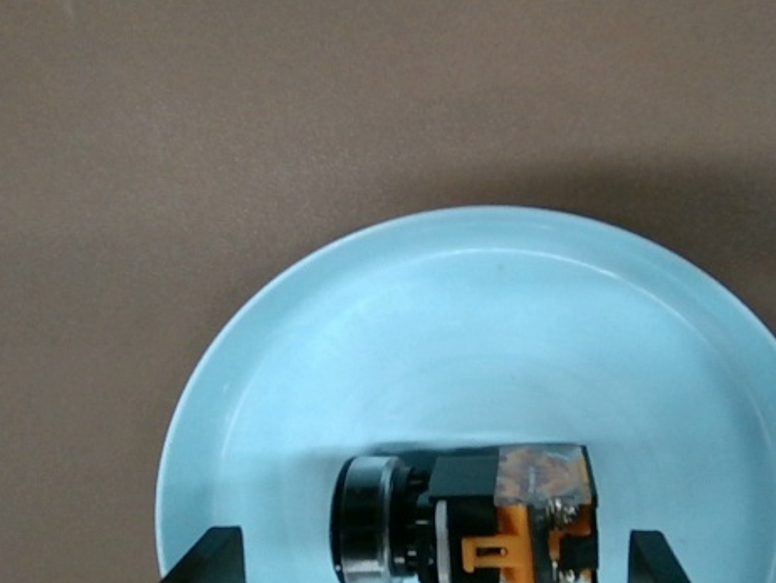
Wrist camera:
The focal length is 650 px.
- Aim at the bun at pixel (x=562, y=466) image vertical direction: Not in view
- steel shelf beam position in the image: Can't see any steel shelf beam
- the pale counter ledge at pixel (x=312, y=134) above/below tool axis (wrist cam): Not in view
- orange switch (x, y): (x=471, y=525)
